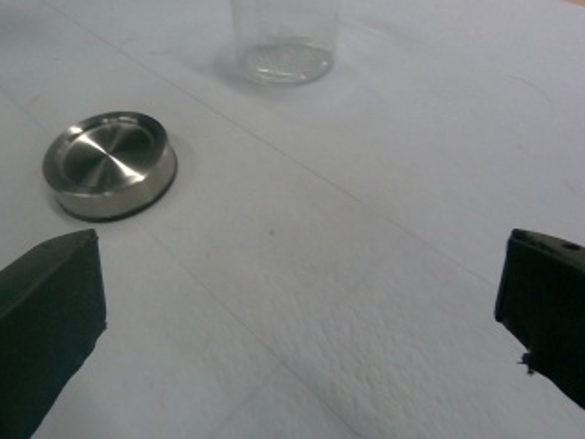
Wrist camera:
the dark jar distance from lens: Not in the image.
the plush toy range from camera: Plush toy not visible.
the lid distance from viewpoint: 0.21 m.
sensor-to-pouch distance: Not in view.
